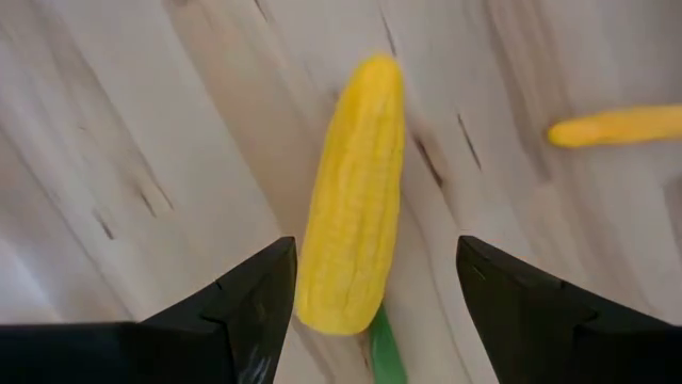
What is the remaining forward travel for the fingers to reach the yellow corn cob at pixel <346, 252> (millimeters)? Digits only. 21
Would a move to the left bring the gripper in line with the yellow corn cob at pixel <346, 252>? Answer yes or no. yes
